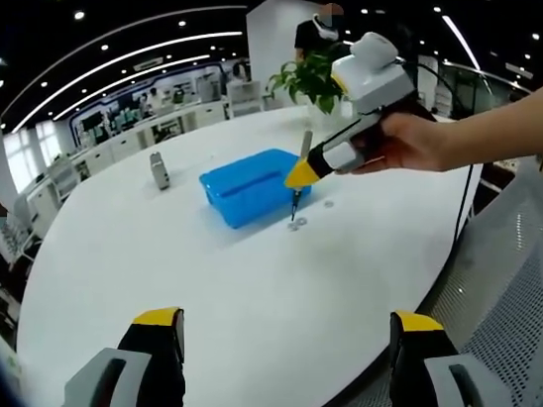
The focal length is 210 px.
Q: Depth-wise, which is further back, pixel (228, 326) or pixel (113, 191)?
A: pixel (113, 191)
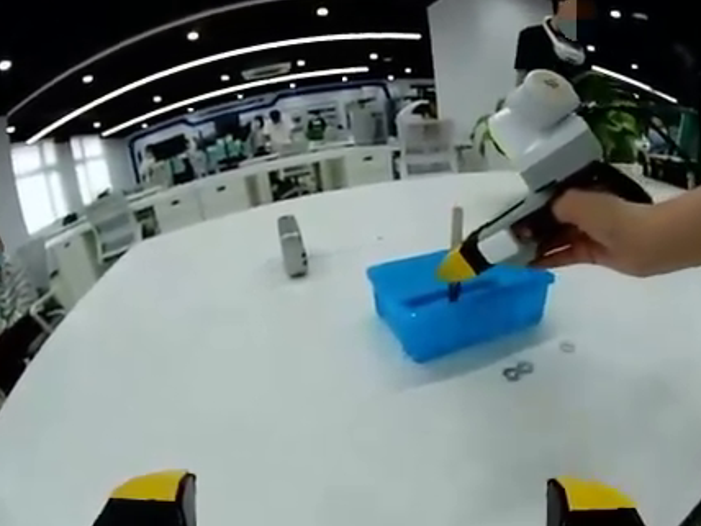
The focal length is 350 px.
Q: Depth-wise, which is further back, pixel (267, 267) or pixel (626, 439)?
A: pixel (267, 267)
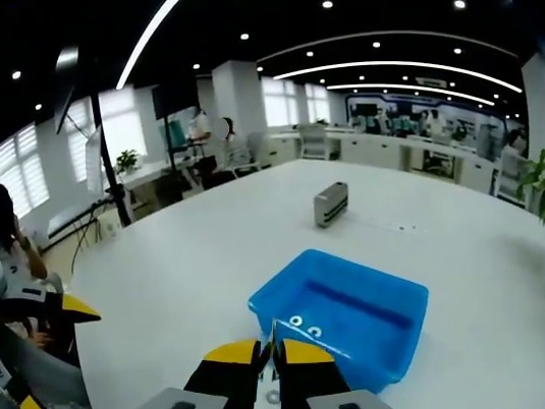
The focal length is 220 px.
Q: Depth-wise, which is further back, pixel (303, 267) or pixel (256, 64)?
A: pixel (256, 64)
